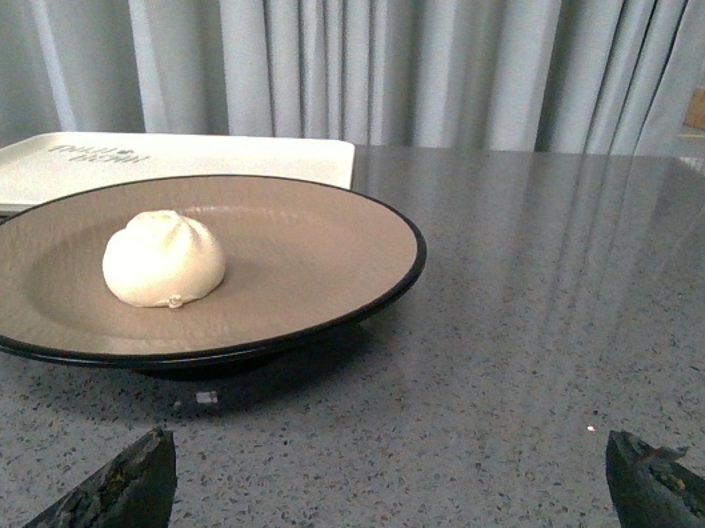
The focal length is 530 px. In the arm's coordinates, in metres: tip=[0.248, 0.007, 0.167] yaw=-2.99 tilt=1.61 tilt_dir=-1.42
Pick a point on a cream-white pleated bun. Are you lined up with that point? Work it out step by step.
Cream-white pleated bun: pixel (163, 259)
Where the gripper would land if it went straight down: below the image
Offset right in the image ≈ -0.087 m
Offset up in the image ≈ 0.149 m
Image right, in the arm's axes = (cos(yaw), sin(yaw)) = (cos(-2.99), sin(-2.99)) = (-0.989, -0.151)
Image up, in the arm's axes = (-sin(yaw), cos(yaw)) = (0.151, -0.989)
Move = offset right × image right + offset up × image up = -0.087 × (-0.989, -0.151) + 0.149 × (0.151, -0.989) = (0.109, -0.134) m
New position = tip + move = (0.248, 0.007) + (0.109, -0.134) = (0.357, -0.127) m
Length of the move = √(0.109² + (-0.134)²) = 0.173 m
Lined up (within 0.02 m)? 0.173 ≥ 0.02, so no
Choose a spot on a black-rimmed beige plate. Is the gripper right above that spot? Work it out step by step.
Black-rimmed beige plate: pixel (308, 254)
Where the gripper would land if it went straight down: below the image
Offset right in the image ≈ -0.024 m
Offset up in the image ≈ 0.212 m
Image right, in the arm's axes = (cos(yaw), sin(yaw)) = (cos(-2.99), sin(-2.99)) = (-0.989, -0.151)
Image up, in the arm's axes = (-sin(yaw), cos(yaw)) = (0.151, -0.989)
Move = offset right × image right + offset up × image up = -0.024 × (-0.989, -0.151) + 0.212 × (0.151, -0.989) = (0.056, -0.206) m
New position = tip + move = (0.248, 0.007) + (0.056, -0.206) = (0.304, -0.199) m
Length of the move = √(0.056² + (-0.206)²) = 0.213 m
Lined up (within 0.02 m)? 0.213 ≥ 0.02, so no
